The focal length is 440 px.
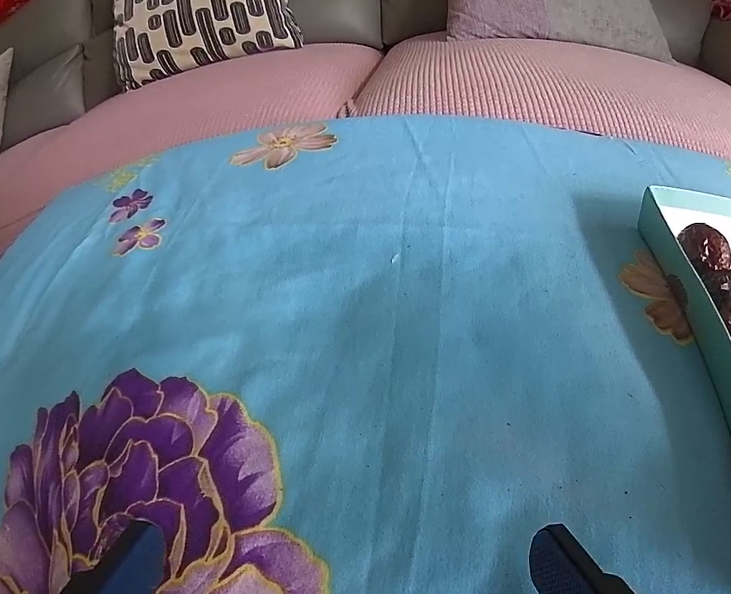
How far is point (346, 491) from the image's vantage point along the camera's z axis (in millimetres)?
138

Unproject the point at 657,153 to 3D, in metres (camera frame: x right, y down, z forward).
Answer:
(0.243, -0.136, 0.301)

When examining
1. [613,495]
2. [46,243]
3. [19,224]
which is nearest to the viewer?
[613,495]

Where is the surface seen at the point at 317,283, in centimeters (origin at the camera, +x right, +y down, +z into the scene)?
(-2.4, -0.7, 22.0)

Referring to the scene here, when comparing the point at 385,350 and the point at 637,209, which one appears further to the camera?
the point at 637,209

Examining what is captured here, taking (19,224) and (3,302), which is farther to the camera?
(19,224)

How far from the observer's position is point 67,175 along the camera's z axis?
50.3cm

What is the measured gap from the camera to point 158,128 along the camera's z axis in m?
0.496

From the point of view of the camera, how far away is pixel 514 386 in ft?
0.532

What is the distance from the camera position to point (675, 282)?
187mm

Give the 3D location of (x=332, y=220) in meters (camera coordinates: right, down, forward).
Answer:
(-0.019, -0.046, 0.259)

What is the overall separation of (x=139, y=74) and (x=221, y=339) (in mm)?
786

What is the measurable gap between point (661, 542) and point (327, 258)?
7.91 inches

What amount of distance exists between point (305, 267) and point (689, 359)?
0.641 ft

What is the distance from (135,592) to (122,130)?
0.626 meters

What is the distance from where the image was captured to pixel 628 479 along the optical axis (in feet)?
0.415

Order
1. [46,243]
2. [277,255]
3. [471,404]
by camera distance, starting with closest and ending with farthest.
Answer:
1. [471,404]
2. [277,255]
3. [46,243]

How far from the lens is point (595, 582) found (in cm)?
6.8

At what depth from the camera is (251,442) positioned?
155 mm

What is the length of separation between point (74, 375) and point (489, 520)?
21.0cm

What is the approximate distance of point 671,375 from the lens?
0.156 m

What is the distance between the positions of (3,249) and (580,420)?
772 mm

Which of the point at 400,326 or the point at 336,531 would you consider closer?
the point at 336,531
